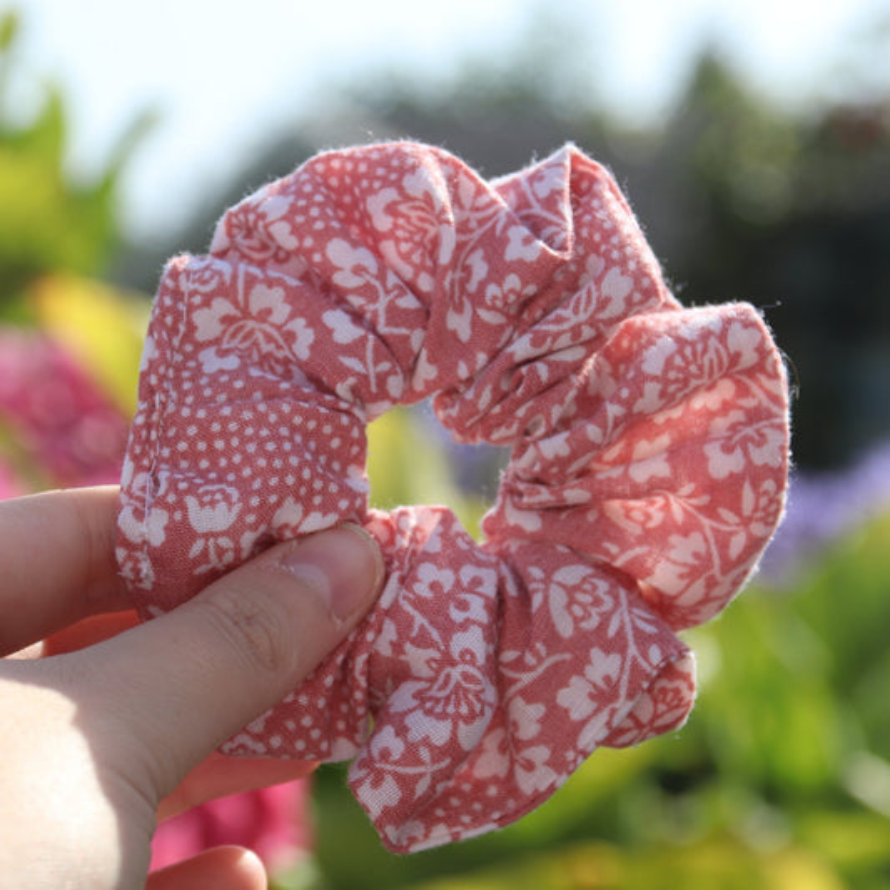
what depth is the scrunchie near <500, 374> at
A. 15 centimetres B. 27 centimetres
B. 27 centimetres

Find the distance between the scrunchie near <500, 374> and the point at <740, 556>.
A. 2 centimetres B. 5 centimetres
B. 5 centimetres

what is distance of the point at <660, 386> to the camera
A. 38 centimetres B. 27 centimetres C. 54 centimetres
B. 27 centimetres

